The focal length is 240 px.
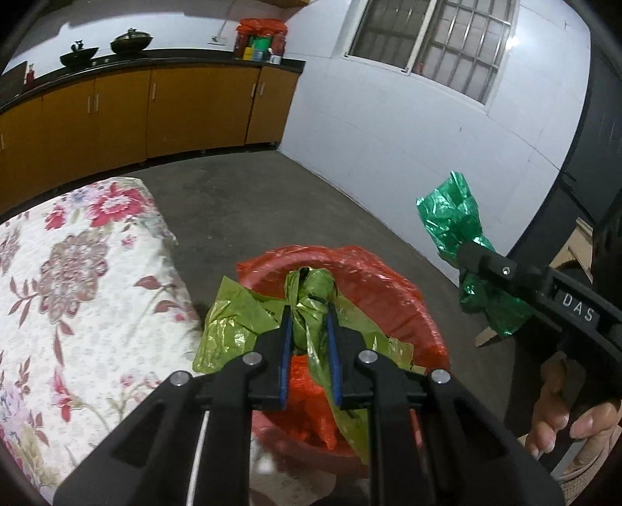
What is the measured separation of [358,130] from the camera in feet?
4.658

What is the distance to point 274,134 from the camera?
1.861 metres

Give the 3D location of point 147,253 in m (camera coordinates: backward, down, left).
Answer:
(-0.245, -0.001, 0.199)

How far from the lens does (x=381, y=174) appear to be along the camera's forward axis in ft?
4.659

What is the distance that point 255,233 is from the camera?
1.121m

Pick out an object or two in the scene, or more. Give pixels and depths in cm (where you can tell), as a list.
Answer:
- flowery bed (78, 280)
- red trash bin (404, 311): 32.5 cm
- crumpled olive-green plastic bag (311, 295): 11.0 cm

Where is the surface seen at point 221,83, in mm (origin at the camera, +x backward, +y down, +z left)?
(-1232, -1157, 599)

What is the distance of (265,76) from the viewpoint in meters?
1.391

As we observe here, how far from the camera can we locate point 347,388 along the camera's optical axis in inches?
2.36

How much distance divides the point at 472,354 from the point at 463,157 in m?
1.011

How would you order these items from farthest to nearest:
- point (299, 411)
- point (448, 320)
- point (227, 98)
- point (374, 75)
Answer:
point (227, 98) > point (374, 75) > point (448, 320) > point (299, 411)

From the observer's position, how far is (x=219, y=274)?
2.909 feet

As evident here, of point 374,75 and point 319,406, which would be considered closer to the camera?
point 319,406

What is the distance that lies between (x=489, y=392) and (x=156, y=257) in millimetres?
1295

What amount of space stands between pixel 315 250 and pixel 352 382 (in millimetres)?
276

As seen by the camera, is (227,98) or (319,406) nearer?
(319,406)

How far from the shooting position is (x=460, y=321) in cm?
103.2

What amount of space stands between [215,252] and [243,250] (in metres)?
0.126
